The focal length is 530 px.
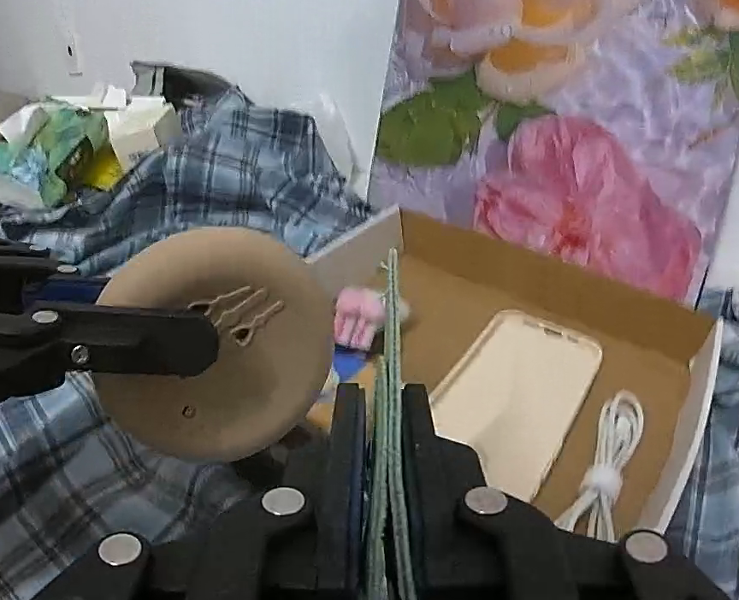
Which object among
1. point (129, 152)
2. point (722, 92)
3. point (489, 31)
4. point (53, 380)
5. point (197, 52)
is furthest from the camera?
point (197, 52)

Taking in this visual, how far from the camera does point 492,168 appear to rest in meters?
0.395

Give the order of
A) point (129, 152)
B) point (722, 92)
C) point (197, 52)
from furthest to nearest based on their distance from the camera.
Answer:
point (197, 52) > point (129, 152) > point (722, 92)

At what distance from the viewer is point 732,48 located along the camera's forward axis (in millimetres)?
258

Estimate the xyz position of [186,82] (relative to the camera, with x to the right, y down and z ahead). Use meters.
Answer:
(-0.242, -0.284, 0.621)

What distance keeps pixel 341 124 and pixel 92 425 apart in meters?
0.440

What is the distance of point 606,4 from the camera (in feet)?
1.001

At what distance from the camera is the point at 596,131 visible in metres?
0.336

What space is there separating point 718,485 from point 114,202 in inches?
19.17

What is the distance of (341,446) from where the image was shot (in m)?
0.096

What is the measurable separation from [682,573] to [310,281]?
0.130 meters

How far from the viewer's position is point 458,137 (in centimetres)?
40.7

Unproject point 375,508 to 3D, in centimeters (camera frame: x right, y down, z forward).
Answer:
(0.1, 3.6, 8.5)

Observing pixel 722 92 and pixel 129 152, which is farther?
pixel 129 152

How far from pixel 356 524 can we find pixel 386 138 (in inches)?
16.27

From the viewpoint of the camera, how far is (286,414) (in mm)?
170

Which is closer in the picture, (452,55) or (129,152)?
(452,55)

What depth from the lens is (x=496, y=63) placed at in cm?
37.2

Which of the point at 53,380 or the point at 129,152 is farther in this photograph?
the point at 129,152

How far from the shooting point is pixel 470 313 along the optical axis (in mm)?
342

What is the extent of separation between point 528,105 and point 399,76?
124 mm

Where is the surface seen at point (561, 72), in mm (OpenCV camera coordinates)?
(142, -165, 341)

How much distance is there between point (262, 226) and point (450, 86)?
0.211 meters
